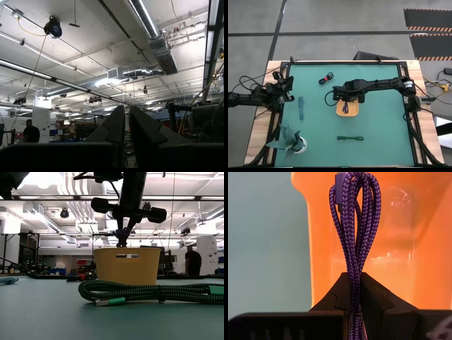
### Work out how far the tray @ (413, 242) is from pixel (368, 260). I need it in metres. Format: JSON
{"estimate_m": 0.064}

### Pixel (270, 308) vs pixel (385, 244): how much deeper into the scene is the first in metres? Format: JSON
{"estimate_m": 0.072}

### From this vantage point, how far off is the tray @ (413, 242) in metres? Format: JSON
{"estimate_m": 0.195}

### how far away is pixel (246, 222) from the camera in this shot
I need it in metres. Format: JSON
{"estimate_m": 0.252}

